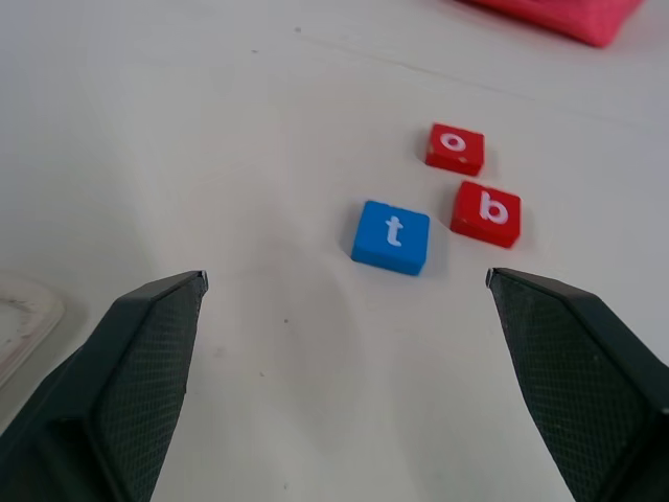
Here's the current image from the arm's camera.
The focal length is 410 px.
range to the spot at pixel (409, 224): 184 millimeters
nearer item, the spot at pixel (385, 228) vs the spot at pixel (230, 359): the spot at pixel (230, 359)
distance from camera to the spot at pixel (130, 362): 64 millimeters
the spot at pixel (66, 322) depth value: 147 millimeters
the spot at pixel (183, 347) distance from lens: 88 millimeters
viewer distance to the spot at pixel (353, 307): 168 millimeters
